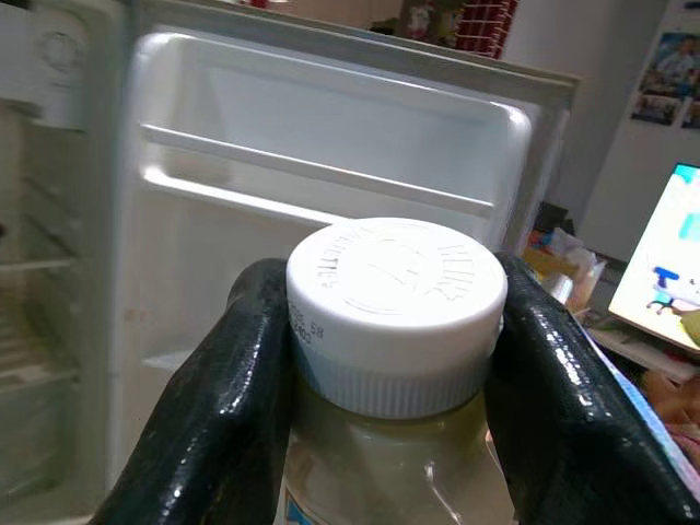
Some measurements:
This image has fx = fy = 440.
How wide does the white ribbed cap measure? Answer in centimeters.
3.3 centimetres

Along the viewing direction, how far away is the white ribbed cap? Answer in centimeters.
6.6 centimetres

